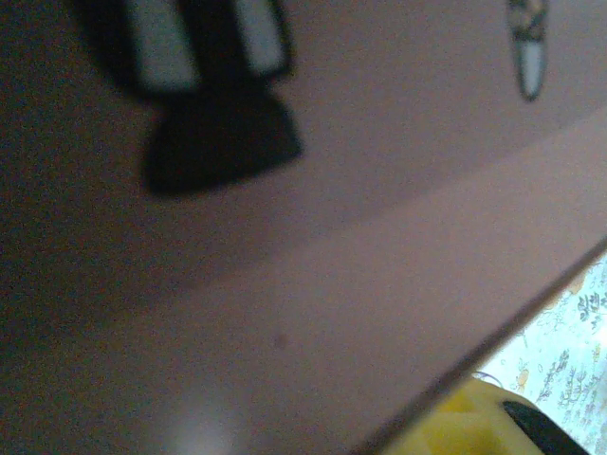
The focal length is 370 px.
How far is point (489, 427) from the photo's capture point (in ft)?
0.184

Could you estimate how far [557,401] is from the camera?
0.278m

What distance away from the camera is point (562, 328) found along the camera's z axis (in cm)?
26.4

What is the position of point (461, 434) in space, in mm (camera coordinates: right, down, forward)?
(23, 31, 55)

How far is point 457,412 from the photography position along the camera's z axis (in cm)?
6.0

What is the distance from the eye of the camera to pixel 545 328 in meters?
0.246

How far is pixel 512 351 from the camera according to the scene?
221mm

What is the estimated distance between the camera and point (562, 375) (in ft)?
0.914

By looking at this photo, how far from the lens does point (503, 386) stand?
22.1 centimetres

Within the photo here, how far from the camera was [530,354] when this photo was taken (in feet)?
0.780
